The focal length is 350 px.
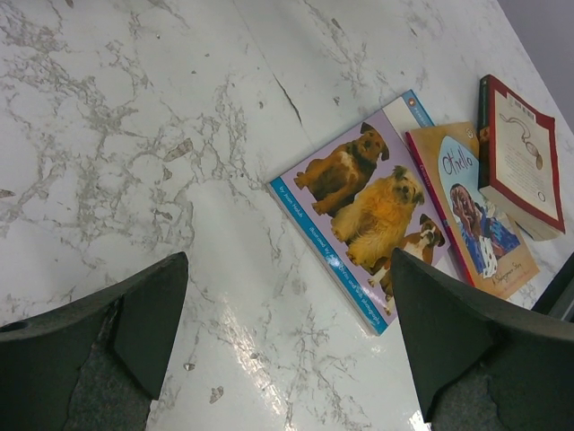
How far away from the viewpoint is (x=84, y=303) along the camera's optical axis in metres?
0.092

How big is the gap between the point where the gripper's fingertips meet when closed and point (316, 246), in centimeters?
13.2

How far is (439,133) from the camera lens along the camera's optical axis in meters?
0.384

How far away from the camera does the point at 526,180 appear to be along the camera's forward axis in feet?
1.401

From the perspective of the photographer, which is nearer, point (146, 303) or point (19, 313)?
point (146, 303)

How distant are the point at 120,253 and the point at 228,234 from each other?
0.236 ft

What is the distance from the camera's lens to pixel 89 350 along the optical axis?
0.253 ft

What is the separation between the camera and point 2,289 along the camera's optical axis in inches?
7.40

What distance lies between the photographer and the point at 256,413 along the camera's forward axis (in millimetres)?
230

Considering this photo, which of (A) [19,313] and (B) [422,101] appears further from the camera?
(B) [422,101]

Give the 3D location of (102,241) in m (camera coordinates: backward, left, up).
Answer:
(-0.216, 0.118, -0.016)

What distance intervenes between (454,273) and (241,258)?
0.225m

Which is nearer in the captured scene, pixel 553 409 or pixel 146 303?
pixel 553 409

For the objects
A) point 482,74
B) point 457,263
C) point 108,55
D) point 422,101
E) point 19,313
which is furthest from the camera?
point 482,74

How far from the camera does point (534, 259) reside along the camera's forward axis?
42.9cm

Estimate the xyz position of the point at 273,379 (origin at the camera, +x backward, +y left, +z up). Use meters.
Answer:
(-0.242, 0.013, -0.112)

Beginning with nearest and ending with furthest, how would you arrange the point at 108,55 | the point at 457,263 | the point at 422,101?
1. the point at 108,55
2. the point at 457,263
3. the point at 422,101

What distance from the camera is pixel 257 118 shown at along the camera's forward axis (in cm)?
29.6

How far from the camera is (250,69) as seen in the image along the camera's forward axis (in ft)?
1.007

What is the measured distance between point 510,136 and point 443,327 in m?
0.439

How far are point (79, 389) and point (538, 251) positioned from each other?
50.8cm

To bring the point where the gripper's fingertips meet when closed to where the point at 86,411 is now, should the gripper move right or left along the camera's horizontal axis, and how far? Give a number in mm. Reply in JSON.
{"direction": "left", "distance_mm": 44}

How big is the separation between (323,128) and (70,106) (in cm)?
20.1

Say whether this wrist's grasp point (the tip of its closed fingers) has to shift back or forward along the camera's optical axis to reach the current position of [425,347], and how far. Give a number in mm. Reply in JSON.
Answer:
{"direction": "back", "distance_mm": 39}

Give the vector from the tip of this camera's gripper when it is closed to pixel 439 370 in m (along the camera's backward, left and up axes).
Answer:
(0.049, -0.044, -0.026)

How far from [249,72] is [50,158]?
170 mm

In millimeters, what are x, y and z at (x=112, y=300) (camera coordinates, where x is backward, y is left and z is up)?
(-93, 48, -22)
